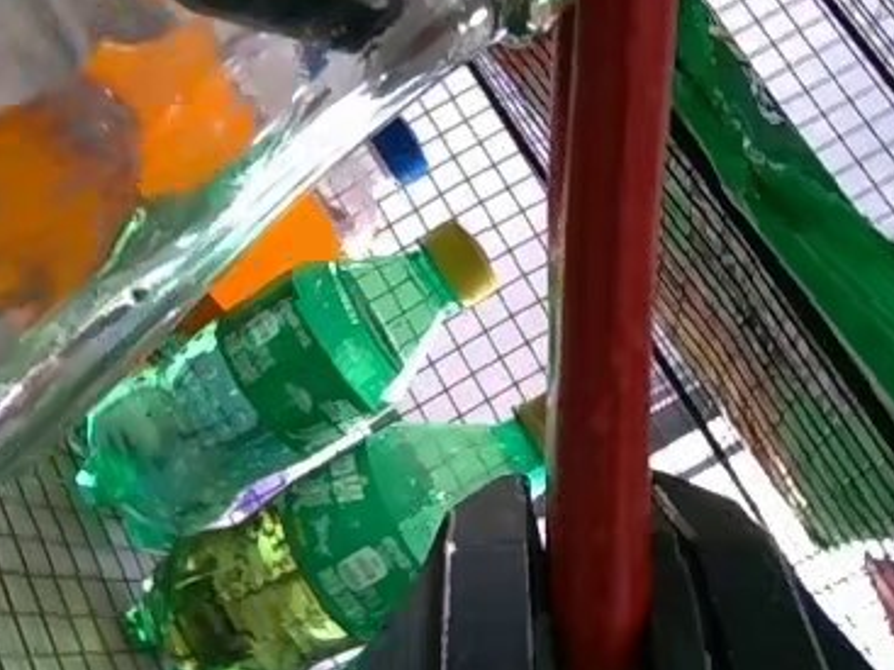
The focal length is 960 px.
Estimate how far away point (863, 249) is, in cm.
16.4
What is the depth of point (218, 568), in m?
0.302
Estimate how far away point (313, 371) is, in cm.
32.0
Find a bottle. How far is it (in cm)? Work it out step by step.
Location: (288, 373)
Opposite edges: (88, 500), (483, 253)
Span in pixels = √((483 − 88)² + (500 − 253)²) = 466 px
True span ≈ 16.0 cm
Distance from the camera = focal length × true span ÷ span in pixels = 960 × 16.0 ÷ 466 = 33.0 cm
